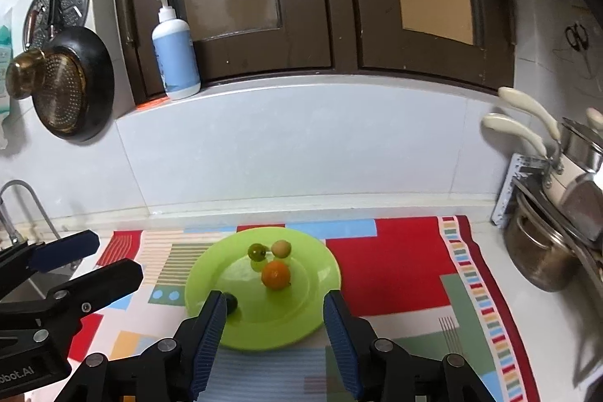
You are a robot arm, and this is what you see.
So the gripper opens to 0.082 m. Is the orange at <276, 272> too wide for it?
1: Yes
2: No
2
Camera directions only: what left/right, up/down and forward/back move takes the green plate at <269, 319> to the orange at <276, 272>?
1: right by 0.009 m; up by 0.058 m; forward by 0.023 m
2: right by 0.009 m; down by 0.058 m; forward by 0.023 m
1
